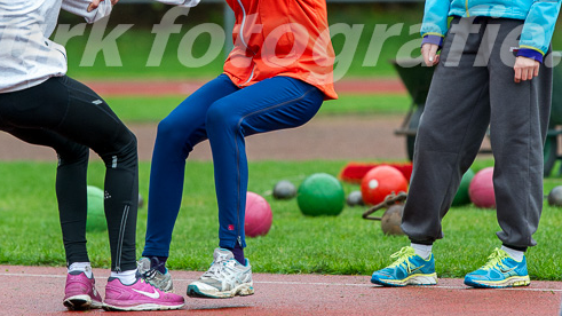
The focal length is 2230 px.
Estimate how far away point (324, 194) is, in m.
15.08
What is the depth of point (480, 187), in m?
15.25
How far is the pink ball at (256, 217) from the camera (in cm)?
1360.2
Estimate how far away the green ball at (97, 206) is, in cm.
1428.9
